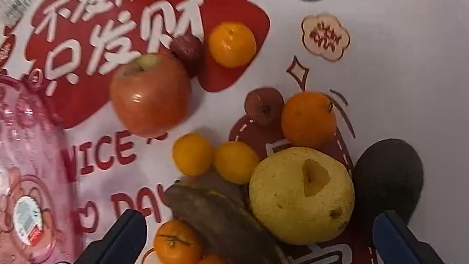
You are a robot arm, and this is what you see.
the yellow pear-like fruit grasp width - 0.068 metres.
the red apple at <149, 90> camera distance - 0.184 metres.
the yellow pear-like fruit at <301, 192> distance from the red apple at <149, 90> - 0.126 metres.
